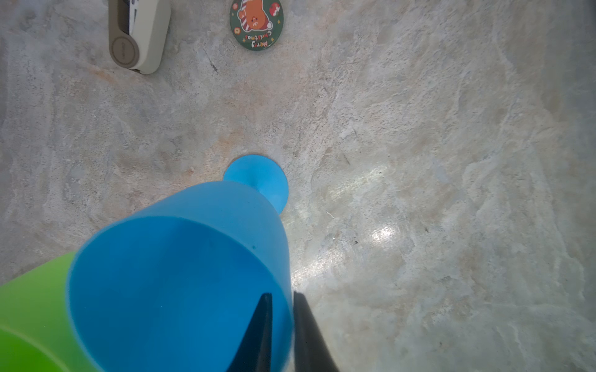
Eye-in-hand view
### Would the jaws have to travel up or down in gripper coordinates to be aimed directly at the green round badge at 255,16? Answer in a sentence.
In the gripper's frame, pointing straight at the green round badge at 255,16 requires the gripper to move up.

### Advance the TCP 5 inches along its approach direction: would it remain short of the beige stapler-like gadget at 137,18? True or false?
True.

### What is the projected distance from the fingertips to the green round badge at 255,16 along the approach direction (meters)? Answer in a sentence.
Projected onto the approach axis, the distance from the fingertips to the green round badge at 255,16 comes to 0.17 meters.

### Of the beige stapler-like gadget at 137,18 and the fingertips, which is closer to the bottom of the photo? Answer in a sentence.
The fingertips are closer to the bottom edge than the beige stapler-like gadget at 137,18.

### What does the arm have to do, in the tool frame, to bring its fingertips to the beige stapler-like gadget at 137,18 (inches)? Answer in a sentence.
Measured from the fingertips in the gripper's own frame, the beige stapler-like gadget at 137,18 lies 5 inches to the left, 5 inches up and 6 inches forward.

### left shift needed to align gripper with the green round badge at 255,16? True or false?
True.

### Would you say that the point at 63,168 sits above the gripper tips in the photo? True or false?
True.

